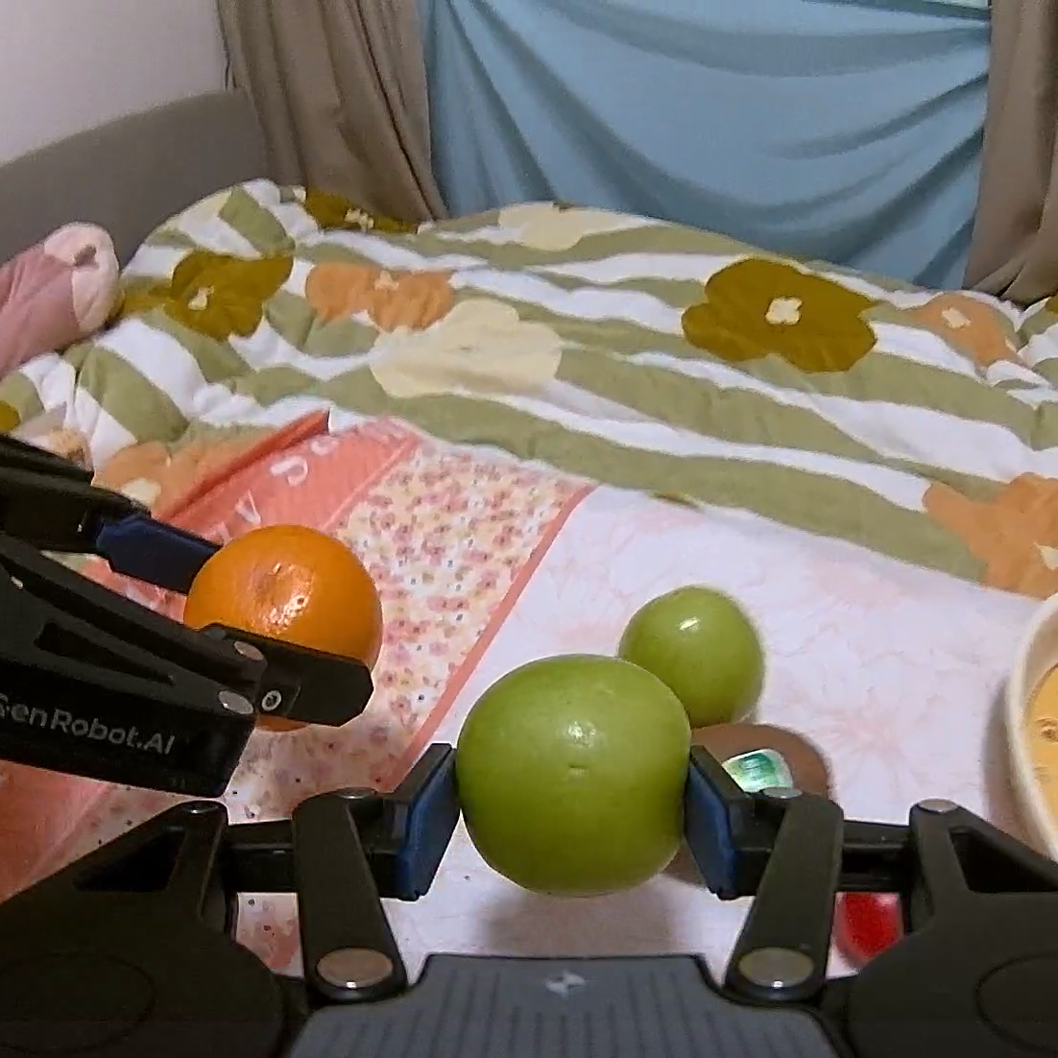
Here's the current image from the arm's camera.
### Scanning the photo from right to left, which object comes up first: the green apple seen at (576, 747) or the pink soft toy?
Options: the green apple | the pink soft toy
the green apple

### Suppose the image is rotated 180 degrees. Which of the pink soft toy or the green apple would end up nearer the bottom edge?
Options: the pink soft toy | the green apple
the pink soft toy

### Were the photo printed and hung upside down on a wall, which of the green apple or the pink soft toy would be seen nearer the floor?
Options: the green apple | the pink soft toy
the pink soft toy

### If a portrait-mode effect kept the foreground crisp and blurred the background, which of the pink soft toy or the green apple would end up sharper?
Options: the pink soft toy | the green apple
the green apple

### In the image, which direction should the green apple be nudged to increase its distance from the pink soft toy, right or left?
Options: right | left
right

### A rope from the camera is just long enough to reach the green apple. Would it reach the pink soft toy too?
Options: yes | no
no

